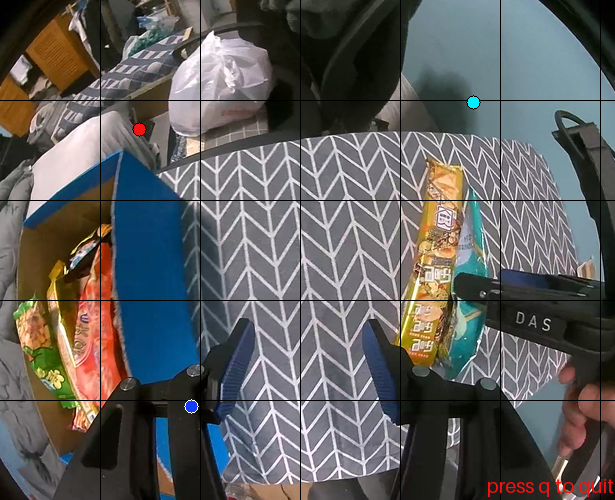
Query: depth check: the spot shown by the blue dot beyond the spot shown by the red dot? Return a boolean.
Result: False
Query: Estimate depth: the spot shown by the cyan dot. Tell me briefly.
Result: 38.9 cm.
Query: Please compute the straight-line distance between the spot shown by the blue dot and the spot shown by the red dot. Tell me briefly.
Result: Looks like 154.6 cm.
